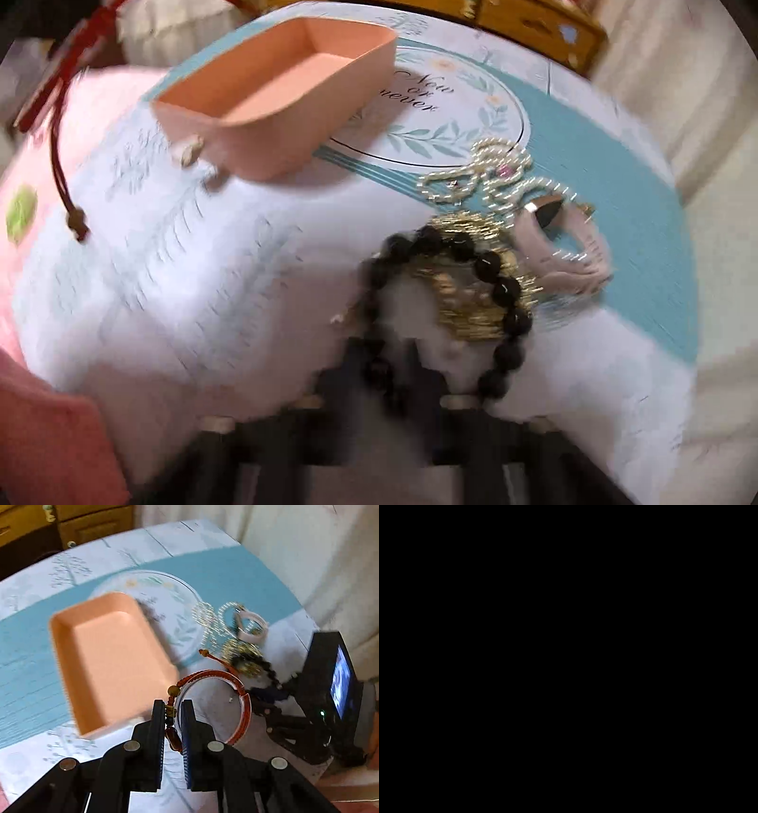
farther one between pixel x=214, y=526 and the empty peach tray located at x=110, y=659: pixel x=214, y=526
depth reading for the curtain located at x=287, y=511: 0.31 meters
the wooden dresser located at x=12, y=528 camera distance: 0.45 meters
real distance the wooden dresser located at x=12, y=528 to the curtain located at x=287, y=511: 0.92 meters
camera depth of pixel x=51, y=505: 0.49 meters
pixel x=70, y=726 vs pixel x=170, y=567 farther: pixel x=170, y=567
